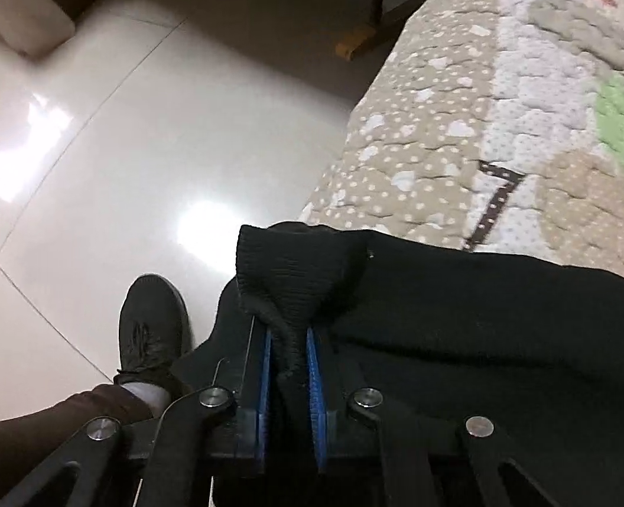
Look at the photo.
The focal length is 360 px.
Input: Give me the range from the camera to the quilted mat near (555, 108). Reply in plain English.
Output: Seen from the camera, the quilted mat near (555, 108) lies at a depth of 0.158 meters.
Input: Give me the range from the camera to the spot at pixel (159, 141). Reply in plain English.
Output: Seen from the camera, the spot at pixel (159, 141) lies at a depth of 0.535 meters.
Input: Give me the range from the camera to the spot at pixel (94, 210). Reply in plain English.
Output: Seen from the camera, the spot at pixel (94, 210) lies at a depth of 0.505 meters.
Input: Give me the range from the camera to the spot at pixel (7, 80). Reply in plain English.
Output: Seen from the camera, the spot at pixel (7, 80) lies at a depth of 0.586 meters.
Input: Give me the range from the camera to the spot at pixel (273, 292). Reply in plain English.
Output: Seen from the camera, the spot at pixel (273, 292) lies at a depth of 0.114 meters.
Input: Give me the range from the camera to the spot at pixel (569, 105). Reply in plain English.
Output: Seen from the camera, the spot at pixel (569, 105) lies at a depth of 0.158 meters.
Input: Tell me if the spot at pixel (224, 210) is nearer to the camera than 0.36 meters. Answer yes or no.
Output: no
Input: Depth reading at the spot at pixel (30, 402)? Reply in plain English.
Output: Looking through the camera, the spot at pixel (30, 402) is about 0.419 meters away.
